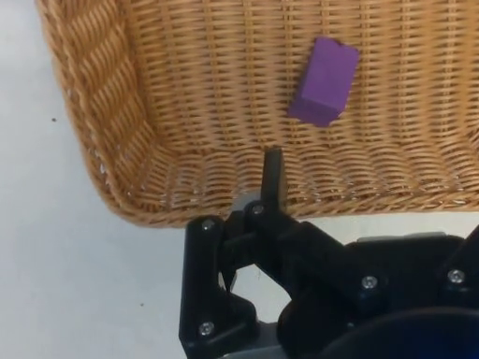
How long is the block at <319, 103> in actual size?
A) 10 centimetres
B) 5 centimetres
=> B
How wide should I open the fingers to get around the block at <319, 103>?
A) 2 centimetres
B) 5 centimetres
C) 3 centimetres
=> C
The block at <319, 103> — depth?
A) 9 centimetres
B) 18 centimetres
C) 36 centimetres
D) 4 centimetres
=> C
